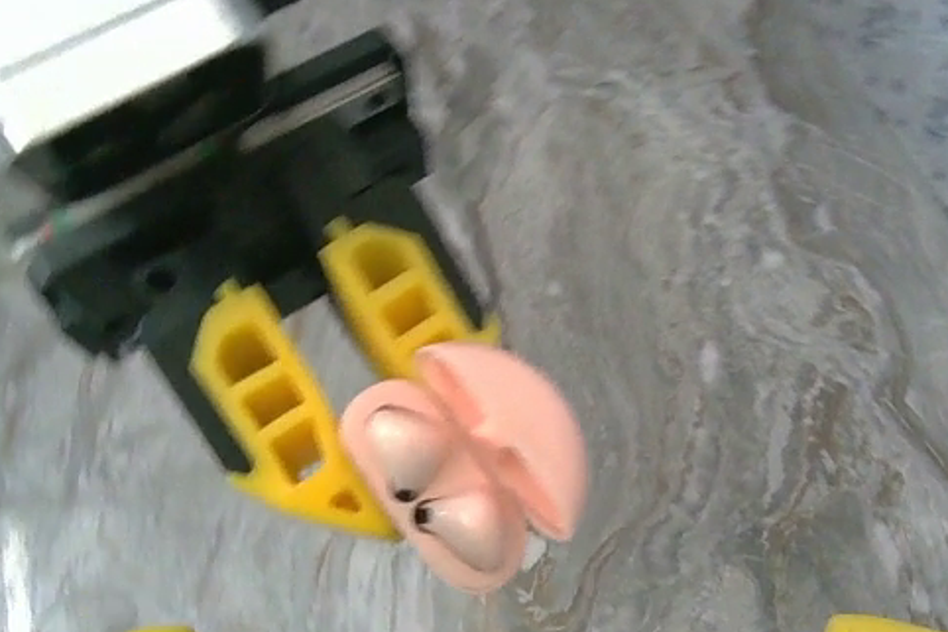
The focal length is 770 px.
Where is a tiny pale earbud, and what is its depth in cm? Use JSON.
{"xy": [412, 445], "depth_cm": 14.9}
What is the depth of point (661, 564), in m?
0.437
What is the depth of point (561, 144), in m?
0.591
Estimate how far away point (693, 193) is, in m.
0.587
